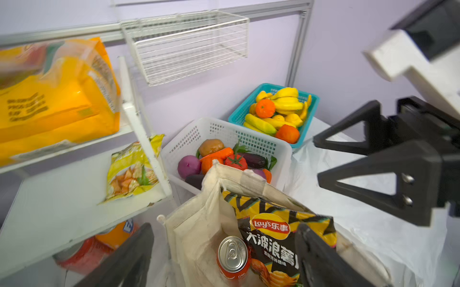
Which of the gripper's sides, right or left, faces the reddish-brown can at column 82, row 257 from the wrist camera's view?

left

From the camera's view, which side of the drink can at column 233, row 256 should you push, right or left, to slide it toward the reddish-brown can at column 82, row 257?

right

